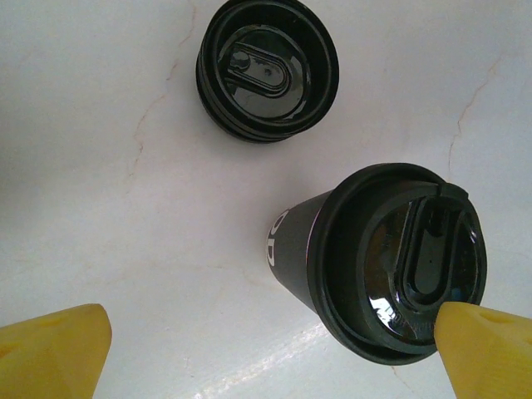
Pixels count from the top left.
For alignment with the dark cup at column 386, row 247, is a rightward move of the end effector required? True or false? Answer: true
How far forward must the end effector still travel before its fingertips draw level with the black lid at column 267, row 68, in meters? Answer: Approx. 0.163 meters.
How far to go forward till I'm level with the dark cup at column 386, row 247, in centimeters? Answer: I'd say 3.8 centimeters.
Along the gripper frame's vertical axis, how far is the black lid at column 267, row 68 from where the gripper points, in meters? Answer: It's 0.056 meters up in the gripper's frame.
